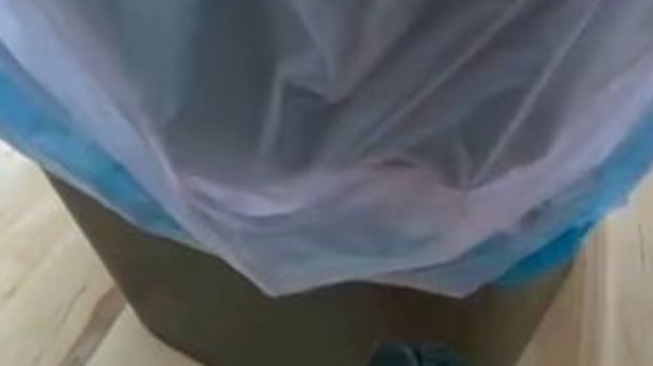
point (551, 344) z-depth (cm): 24.0
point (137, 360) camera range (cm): 24.3
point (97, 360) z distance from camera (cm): 24.4
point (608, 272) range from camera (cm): 26.8
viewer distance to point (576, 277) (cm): 26.7
